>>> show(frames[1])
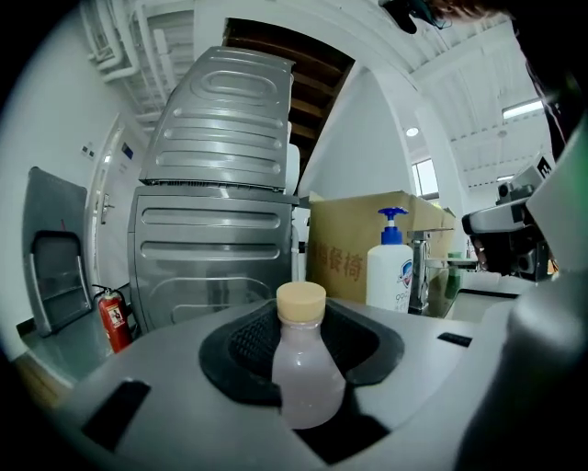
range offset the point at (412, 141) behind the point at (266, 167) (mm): 2245
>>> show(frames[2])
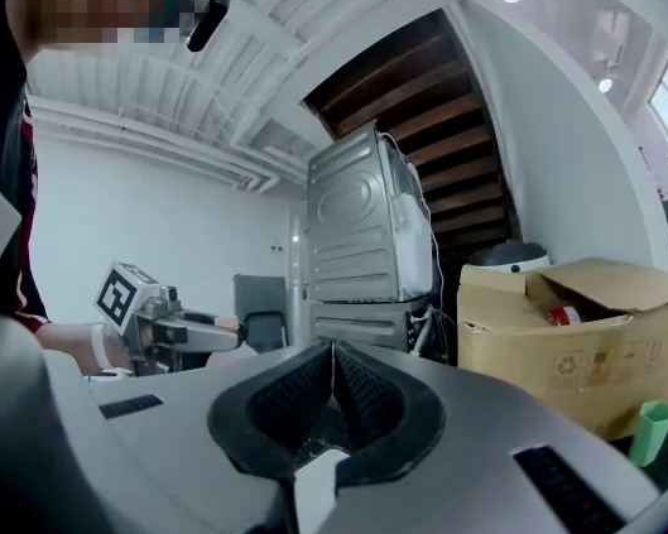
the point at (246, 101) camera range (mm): 1113
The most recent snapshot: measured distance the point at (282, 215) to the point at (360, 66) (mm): 1943
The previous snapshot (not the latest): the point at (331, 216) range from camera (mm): 546
